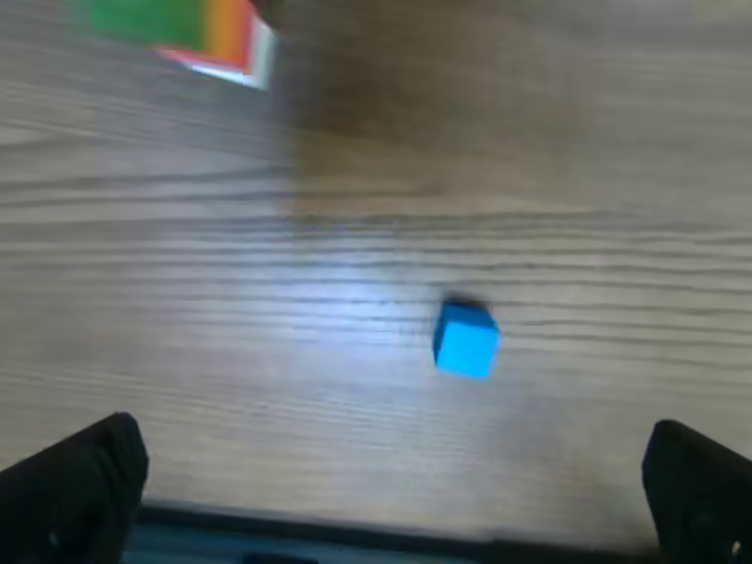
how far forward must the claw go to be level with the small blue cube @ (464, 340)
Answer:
The small blue cube @ (464, 340) lies ahead of the gripper tips, along the gripper axis, by 128 millimetres.
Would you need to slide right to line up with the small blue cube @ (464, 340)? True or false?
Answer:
True
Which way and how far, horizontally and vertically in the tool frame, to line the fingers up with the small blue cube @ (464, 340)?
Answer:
To line the gripper up with the small blue cube @ (464, 340) in its own frame, it should move 32 millimetres to the right and 62 millimetres down.
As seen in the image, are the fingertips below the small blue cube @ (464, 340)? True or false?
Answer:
True.
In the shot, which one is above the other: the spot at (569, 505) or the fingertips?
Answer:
In the shot, the fingertips are above the spot at (569, 505).
